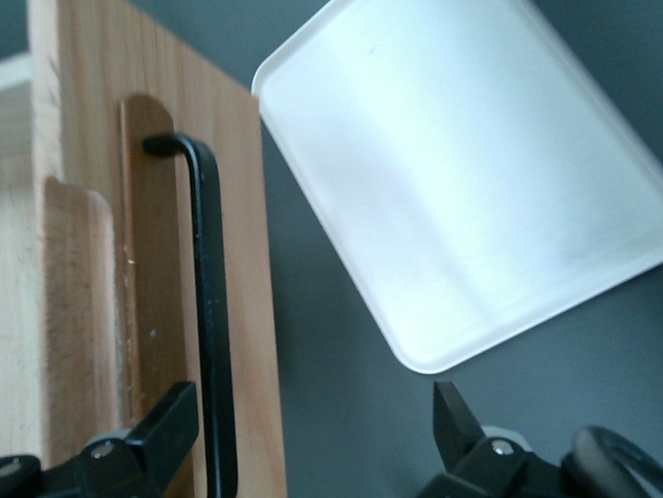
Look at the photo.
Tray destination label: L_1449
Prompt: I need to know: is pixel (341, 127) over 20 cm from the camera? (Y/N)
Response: Y

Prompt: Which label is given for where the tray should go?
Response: L_1449

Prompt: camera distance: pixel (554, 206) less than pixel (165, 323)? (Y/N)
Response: N

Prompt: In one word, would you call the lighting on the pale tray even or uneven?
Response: Uneven

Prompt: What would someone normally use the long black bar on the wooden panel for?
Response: Pulling it open

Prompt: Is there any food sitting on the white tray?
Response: No, it's empty

